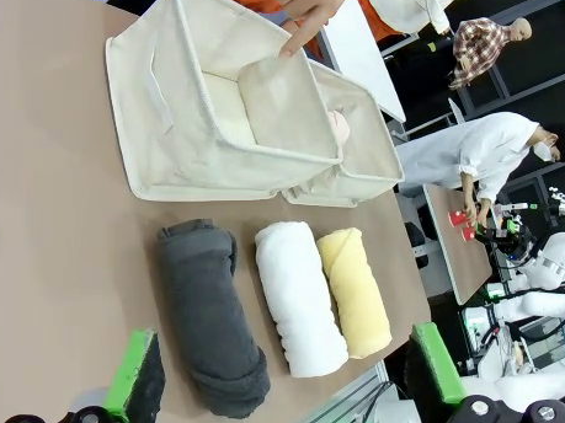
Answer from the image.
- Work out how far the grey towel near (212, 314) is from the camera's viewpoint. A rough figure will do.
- Around 0.4 m.
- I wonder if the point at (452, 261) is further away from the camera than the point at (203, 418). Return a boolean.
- True
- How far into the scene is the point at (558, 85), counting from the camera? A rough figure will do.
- Around 3.6 m.
